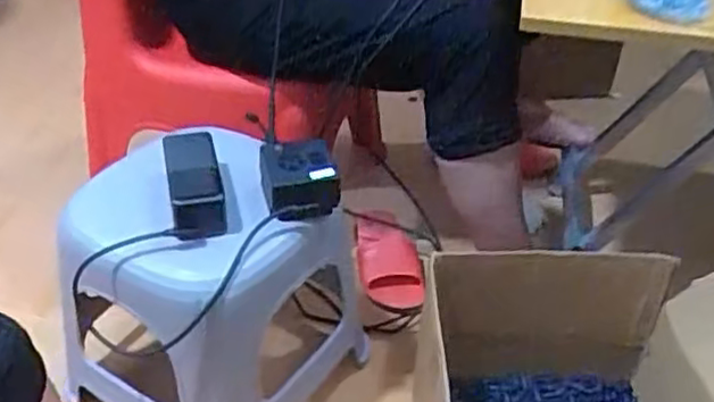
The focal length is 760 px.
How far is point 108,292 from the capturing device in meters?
0.778

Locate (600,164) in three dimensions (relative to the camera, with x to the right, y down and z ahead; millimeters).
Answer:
(432, -65, 1344)

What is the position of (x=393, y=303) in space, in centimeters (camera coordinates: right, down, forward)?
(5.5, 15.3, 113.1)

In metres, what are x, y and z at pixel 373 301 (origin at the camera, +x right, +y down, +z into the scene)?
(0.025, 0.150, 1.128)

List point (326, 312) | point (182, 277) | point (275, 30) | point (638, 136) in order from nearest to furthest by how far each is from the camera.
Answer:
point (182, 277) < point (275, 30) < point (326, 312) < point (638, 136)

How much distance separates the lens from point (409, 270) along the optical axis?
1149 millimetres

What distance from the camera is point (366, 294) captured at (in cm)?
112.6

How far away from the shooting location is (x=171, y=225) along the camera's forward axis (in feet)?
2.518

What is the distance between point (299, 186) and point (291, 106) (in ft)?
1.269

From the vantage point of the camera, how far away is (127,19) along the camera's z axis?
120.4 cm

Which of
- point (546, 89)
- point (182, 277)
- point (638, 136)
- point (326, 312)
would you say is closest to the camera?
point (182, 277)

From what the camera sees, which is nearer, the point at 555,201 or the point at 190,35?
the point at 190,35

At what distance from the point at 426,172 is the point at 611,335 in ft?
1.394

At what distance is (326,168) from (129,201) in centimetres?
21.0

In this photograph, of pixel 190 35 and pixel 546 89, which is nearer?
pixel 190 35

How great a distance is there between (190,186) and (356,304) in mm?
400

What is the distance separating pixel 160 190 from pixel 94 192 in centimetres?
6.9

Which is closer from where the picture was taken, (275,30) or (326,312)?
(275,30)

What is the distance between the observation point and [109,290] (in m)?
0.775

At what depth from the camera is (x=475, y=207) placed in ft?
4.243

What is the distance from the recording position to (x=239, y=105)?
113.5cm

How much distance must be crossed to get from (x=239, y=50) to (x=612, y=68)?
0.779m

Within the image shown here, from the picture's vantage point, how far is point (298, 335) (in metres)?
1.111
